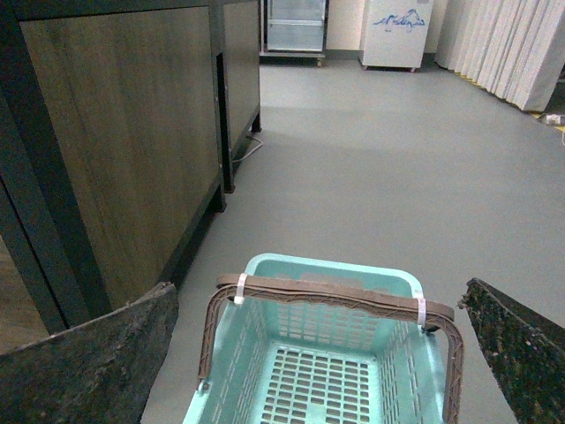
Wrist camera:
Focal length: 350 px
Estimate depth: the surface at (547, 326). I need it in centimeters. Format: JSON
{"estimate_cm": 7.6}

Hey, which is nearer the camera, the surface at (88, 215) or the surface at (366, 337)? Format: JSON
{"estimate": "surface at (88, 215)"}

Could you estimate how much farther the surface at (345, 383) is from the camera than the surface at (83, 180) (centimeters)? Format: JSON
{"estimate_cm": 20.1}

Kindly provide the distance between the surface at (547, 326) and the surface at (165, 249). I need it in centimeters. Format: JSON
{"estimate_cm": 67.2}

Tell me if the surface at (425, 376) is beyond 20 cm from the camera. Format: JSON
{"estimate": true}

the depth at the surface at (165, 249) (centimeters)? Format: JSON
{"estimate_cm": 68.4}

